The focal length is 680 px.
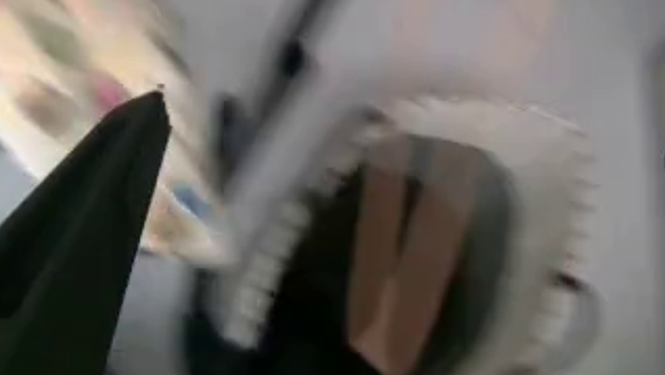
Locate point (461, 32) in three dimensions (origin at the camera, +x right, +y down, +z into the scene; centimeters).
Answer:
(25.8, -31.0, 133.0)

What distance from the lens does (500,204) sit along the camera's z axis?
1.000 metres

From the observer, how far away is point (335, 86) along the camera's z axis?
1.243m

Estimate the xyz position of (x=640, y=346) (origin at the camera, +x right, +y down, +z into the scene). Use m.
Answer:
(0.603, 0.310, 1.319)

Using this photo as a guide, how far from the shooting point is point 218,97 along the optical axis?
46.52 inches

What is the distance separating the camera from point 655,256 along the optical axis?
1.364m

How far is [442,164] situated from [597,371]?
0.572m

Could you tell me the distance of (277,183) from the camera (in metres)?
1.185

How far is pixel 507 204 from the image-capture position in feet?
3.227

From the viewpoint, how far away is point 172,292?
1.113 m

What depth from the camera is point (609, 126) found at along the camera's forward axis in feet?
4.553

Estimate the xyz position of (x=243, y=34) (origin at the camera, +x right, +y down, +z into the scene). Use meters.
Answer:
(-0.158, -0.274, 1.211)

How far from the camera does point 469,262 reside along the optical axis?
1.070 meters

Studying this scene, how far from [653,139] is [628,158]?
85 mm

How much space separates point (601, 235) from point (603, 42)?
0.416 meters

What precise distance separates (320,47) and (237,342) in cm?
69.2

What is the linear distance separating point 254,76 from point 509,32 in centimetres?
53.9

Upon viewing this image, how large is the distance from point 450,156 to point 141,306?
0.536 meters
